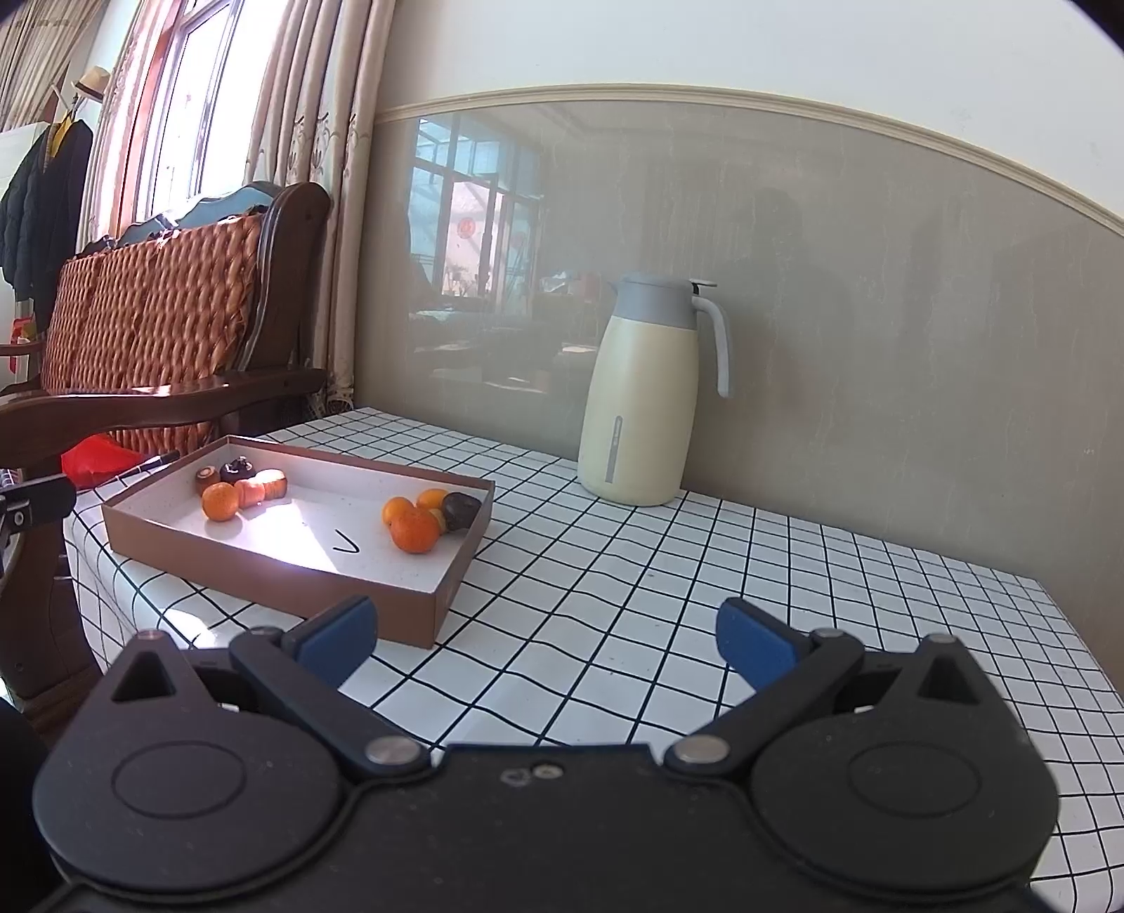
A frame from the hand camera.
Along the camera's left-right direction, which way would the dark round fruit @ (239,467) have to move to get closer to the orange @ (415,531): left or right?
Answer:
Right
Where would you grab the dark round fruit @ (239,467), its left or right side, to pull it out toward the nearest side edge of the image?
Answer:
Left
